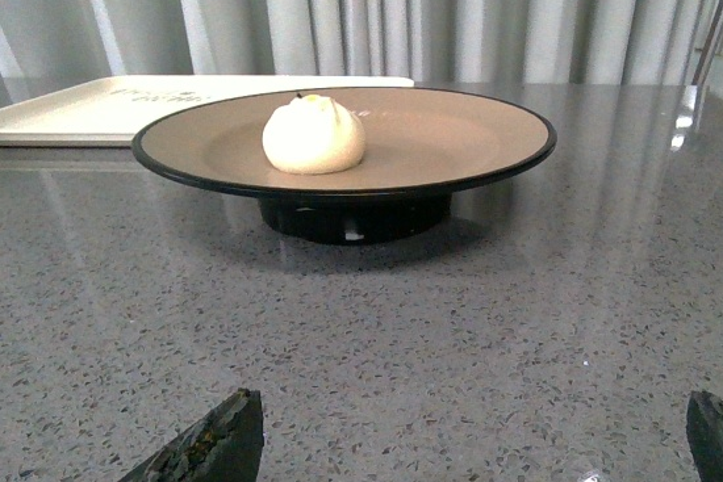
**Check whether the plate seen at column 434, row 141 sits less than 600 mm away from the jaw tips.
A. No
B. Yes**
B

